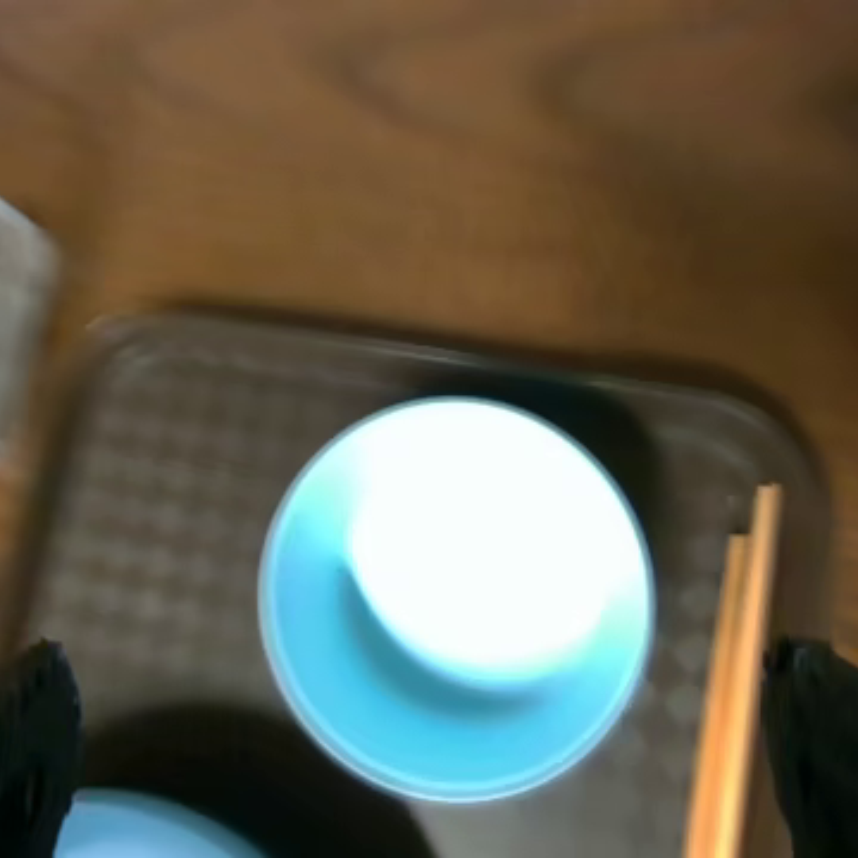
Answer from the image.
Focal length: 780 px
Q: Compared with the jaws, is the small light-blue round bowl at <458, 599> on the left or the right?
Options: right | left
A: right
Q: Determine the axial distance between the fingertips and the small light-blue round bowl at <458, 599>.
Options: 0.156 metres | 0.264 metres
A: 0.156 metres
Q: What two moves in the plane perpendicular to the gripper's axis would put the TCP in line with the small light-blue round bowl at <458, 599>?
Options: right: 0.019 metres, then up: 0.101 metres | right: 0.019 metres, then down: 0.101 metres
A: right: 0.019 metres, then down: 0.101 metres
